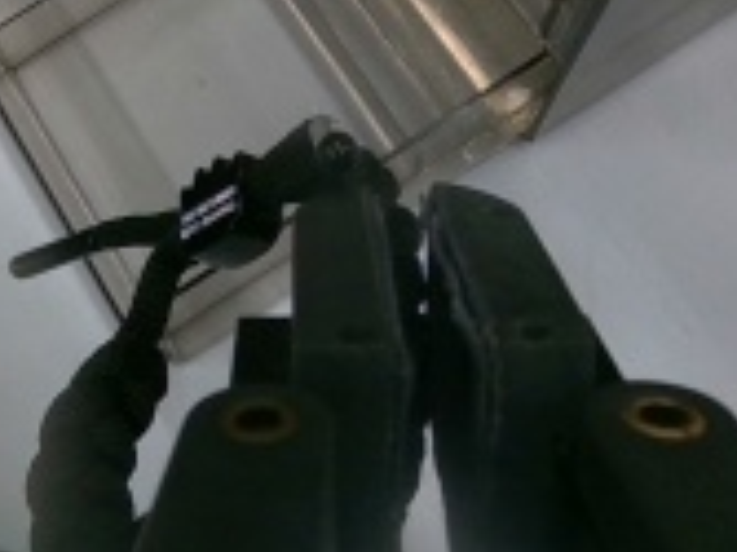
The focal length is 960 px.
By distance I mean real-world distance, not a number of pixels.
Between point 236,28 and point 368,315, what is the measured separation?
150 millimetres

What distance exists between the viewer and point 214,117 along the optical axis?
0.212 metres

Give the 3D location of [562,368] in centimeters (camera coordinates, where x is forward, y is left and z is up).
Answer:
(7.8, -1.5, -0.7)

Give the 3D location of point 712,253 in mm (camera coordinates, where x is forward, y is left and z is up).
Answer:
(206, -72, 5)

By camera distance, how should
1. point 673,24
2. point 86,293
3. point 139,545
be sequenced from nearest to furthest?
point 139,545 < point 673,24 < point 86,293

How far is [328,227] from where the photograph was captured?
0.314ft

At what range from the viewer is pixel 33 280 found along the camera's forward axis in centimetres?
20.6

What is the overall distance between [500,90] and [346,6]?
41mm

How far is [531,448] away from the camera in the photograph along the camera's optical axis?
78 millimetres

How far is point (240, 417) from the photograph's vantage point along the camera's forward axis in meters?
0.073

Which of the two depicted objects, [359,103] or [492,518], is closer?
[492,518]

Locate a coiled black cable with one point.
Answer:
(112,386)

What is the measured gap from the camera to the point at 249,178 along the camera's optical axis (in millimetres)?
121

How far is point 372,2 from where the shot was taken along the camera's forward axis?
216 millimetres

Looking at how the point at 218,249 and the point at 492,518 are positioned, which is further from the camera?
the point at 218,249

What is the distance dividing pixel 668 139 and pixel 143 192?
115mm

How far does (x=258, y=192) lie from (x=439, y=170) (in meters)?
0.096

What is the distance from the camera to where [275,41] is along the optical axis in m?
0.215
